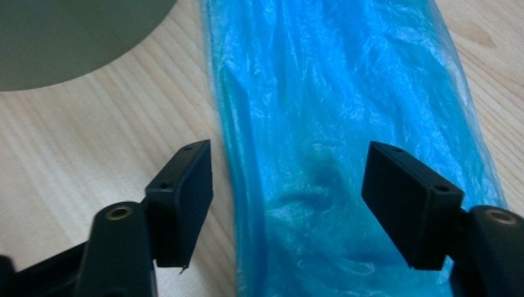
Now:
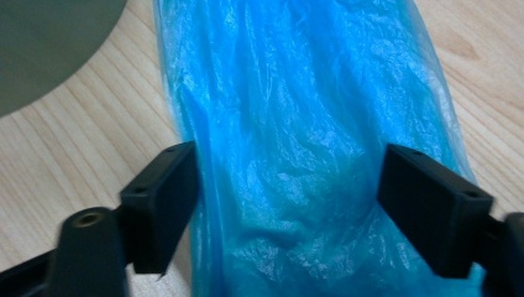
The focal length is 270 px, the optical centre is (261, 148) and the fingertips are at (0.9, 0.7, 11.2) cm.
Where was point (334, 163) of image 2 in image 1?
[363, 136]
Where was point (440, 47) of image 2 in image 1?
[461, 36]
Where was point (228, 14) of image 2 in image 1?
[267, 5]
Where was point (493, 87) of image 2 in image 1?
[508, 72]
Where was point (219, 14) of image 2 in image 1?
[259, 4]
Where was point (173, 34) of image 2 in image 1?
[219, 21]
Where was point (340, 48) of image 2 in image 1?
[369, 34]
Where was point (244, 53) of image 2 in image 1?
[281, 39]
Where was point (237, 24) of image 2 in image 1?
[275, 14]
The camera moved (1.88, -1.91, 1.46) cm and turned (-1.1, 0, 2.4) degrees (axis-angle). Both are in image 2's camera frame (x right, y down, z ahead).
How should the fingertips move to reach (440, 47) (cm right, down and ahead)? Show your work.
Same point in image 1: (461, 36)
Lens distortion: small
With the camera's turn undone = (461, 36) rotated by (1.1, 0, -2.4) degrees = (458, 21)
Shift in y = 21 − 47 = -26 px
Pixels from centre = 21 − 148 = -127 px
Depth = (focal length × move down − pixels from centre × move ahead) ÷ shift = (270 × (-1.91) − (-127) × 1.46) ÷ (-26) = (-515.7 − (-185.42)) ÷ (-26) = -330.28 ÷ (-26) = 12.7 cm
Right of the camera = (x − centre x) × depth ÷ focal length = (440 − 261) × 12.7 ÷ 270 = 8.4 cm
Down from the camera = (y − centre y) × depth ÷ focal length = (47 − 148) × 12.7 ÷ 270 = -4.8 cm
Offset = (right, down, depth) − fingertips = (8.4, -4.8, 12.7) − (0.9, 0.7, 11.2) = (7.5, -5.5, 1.5) cm
Between the fingers? no
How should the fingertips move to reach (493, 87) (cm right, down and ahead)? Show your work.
Same point in image 1: (508, 72)
Lens distortion: small
With the camera's turn undone = (508, 72) rotated by (1.1, 0, -2.4) degrees = (506, 56)
Shift in y = 56 − 87 = -31 px
Pixels from centre = 56 − 148 = -92 px
Depth = (focal length × move down − pixels from centre × move ahead) ÷ shift = (270 × (-1.91) − (-92) × 1.46) ÷ (-31) = (-515.7 − (-134.32)) ÷ (-31) = -381.38 ÷ (-31) = 12.3 cm
Right of the camera = (x − centre x) × depth ÷ focal length = (493 − 261) × 12.3 ÷ 270 = 10.6 cm
Down from the camera = (y − centre y) × depth ÷ focal length = (87 − 148) × 12.3 ÷ 270 = -2.8 cm
Offset = (right, down, depth) − fingertips = (10.6, -2.8, 12.3) − (0.9, 0.7, 11.2) = (9.7, -3.5, 1.1) cm
Between the fingers? no
